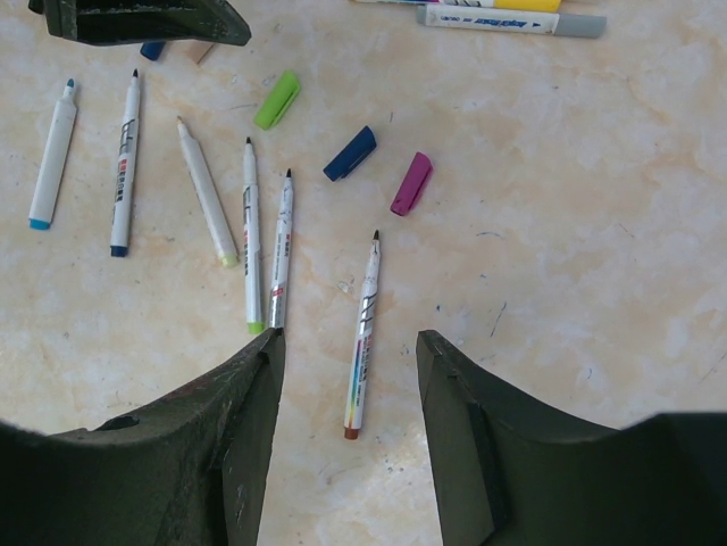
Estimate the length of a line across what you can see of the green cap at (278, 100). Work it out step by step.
True size ≈ 4.2 cm
Edges: (261, 127), (295, 75)
Size in the image = sqrt((295 - 261)^2 + (127 - 75)^2) = 62 px
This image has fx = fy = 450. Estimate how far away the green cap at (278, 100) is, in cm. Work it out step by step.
Depth = focal length * true size / size in the image = 450 * 4.2 / 62 = 30.5 cm
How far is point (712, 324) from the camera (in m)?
0.276
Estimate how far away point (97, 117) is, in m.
0.322
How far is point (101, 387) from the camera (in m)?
0.308
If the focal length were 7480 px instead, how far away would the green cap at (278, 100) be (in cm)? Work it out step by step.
Depth = focal length * true size / size in the image = 7480 * 4.2 / 62 = 506.7 cm
